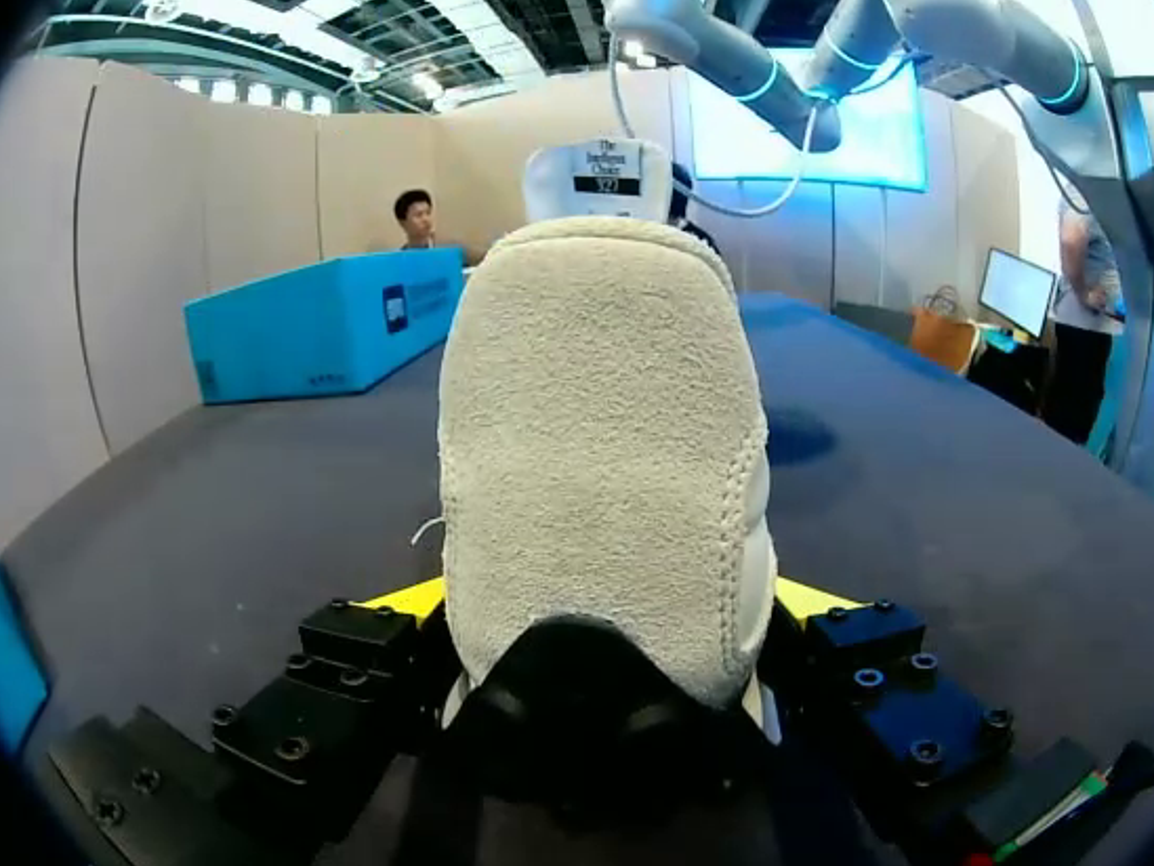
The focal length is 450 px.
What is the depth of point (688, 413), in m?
0.072
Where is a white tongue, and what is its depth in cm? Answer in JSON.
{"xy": [606, 425], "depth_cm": 7.2}
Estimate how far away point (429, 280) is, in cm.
57.5
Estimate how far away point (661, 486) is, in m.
0.071
